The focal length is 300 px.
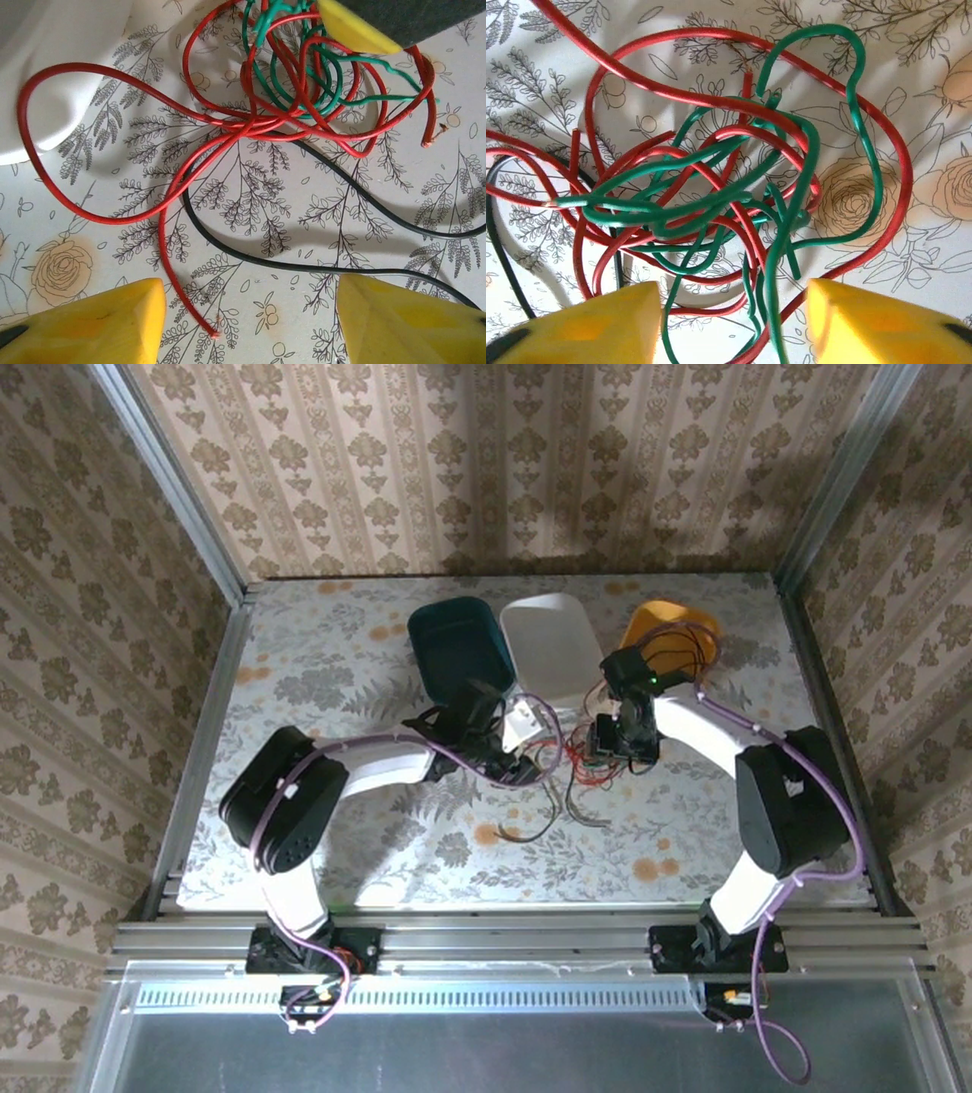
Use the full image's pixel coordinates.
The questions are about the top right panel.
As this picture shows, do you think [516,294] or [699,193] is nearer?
[699,193]

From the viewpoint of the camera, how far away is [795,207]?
0.08m

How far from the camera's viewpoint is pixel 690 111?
0.12 metres

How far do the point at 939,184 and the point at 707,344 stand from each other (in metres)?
0.13

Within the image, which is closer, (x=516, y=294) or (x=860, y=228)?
(x=860, y=228)

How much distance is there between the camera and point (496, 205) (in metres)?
0.14

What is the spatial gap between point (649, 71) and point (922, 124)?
0.10 m

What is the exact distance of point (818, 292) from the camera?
0.267ft

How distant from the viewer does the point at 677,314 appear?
0.474 ft

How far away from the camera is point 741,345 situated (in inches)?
5.69

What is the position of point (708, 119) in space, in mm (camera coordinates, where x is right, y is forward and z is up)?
(-9, 116, 24)

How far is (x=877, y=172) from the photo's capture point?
110 millimetres

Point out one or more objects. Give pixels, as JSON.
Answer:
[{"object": "green cable", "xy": [727, 193]}]

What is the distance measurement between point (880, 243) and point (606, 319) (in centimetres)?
10.0

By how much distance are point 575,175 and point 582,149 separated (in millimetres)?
12

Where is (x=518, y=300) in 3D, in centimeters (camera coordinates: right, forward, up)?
(-11.3, 15.6, -6.3)

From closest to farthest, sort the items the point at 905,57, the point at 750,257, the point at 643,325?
the point at 643,325 < the point at 905,57 < the point at 750,257

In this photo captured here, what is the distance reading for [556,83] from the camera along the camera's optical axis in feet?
0.40
